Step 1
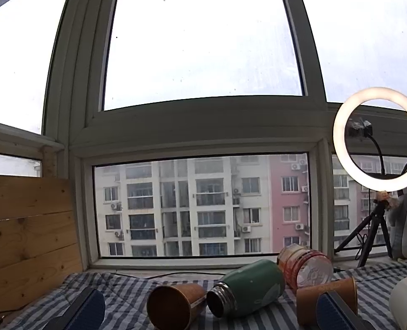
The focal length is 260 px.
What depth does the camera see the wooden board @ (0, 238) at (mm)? 376 mm
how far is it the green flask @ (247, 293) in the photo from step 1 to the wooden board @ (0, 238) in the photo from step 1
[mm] 474 mm
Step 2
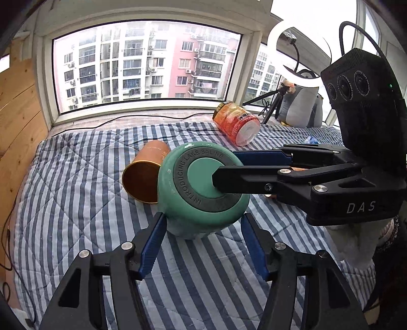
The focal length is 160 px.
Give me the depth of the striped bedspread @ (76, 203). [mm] 183 mm
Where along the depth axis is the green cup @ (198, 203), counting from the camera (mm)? 101 mm
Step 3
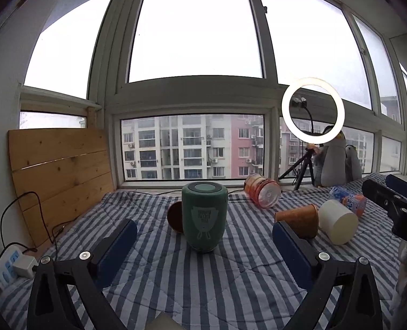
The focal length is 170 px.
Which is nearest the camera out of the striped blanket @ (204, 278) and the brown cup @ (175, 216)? the striped blanket
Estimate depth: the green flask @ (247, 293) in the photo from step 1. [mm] 343 mm
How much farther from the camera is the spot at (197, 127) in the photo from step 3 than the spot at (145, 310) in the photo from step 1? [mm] 307 mm
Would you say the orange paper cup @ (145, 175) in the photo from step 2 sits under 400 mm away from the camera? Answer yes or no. yes
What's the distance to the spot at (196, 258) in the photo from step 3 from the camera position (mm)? 250 mm
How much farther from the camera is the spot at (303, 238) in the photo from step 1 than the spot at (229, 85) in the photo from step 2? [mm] 155 mm
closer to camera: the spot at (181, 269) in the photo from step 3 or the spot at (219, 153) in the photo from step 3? the spot at (181, 269) in the photo from step 3
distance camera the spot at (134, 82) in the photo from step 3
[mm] 592 mm
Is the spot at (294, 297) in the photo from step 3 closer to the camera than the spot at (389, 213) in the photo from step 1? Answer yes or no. yes
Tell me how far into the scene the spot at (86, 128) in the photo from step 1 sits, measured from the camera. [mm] 710 mm
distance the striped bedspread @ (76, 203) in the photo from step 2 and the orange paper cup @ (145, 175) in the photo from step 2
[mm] 130 mm
